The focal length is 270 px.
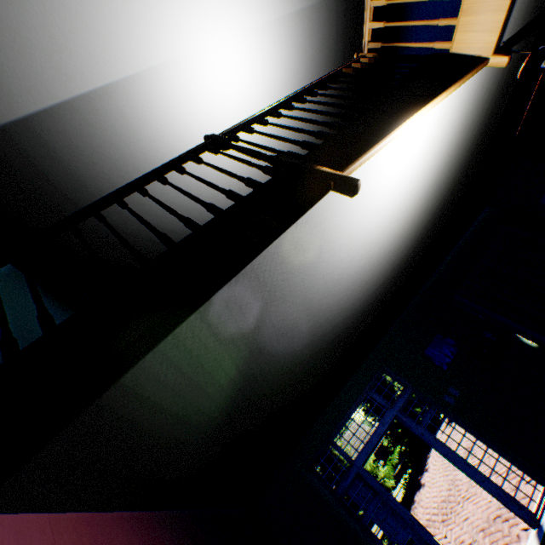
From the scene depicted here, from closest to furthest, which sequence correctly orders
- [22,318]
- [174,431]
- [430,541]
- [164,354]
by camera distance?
1. [164,354]
2. [174,431]
3. [22,318]
4. [430,541]

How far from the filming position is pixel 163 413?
1711mm

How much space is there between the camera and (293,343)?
2658 millimetres

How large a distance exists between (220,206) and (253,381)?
4.10 meters

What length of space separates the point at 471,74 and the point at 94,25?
411cm

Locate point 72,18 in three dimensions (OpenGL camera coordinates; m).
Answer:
(-2.22, 2.82, -3.03)

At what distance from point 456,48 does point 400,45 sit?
0.63 metres

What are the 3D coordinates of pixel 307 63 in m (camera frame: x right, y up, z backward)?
(0.71, 4.22, -5.50)

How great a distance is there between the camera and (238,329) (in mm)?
1870

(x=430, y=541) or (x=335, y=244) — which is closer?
(x=335, y=244)

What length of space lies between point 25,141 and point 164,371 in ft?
11.6

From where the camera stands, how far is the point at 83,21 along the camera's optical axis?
10.2ft

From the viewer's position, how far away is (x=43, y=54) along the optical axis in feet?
9.85

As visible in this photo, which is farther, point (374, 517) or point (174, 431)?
point (374, 517)

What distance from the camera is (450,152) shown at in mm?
3277

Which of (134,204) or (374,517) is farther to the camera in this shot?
(374,517)

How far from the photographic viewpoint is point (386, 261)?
11.6ft

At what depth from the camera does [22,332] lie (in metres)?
2.58

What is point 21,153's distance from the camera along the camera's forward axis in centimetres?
324

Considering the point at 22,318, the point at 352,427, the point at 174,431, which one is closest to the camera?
the point at 174,431

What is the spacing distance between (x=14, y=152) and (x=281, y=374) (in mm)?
3991

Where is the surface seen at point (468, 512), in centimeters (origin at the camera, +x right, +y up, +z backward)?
(463, -565, -642)

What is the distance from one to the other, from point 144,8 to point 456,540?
37.2ft
